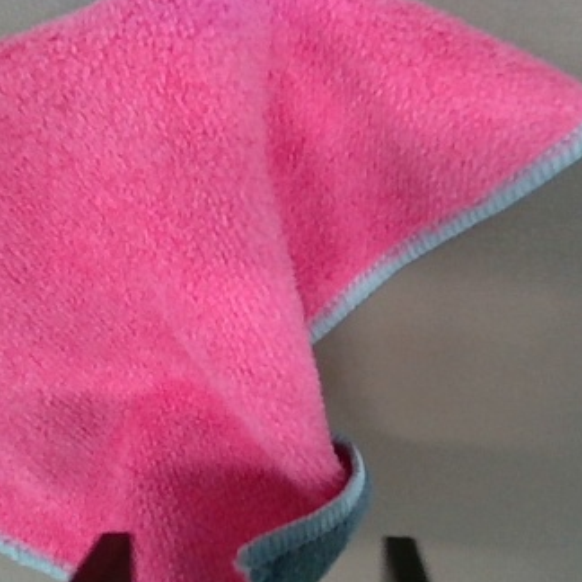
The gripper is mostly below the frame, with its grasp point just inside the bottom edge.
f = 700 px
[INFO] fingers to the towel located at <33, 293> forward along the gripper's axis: 2.6 centimeters
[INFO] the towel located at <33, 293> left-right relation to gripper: Left
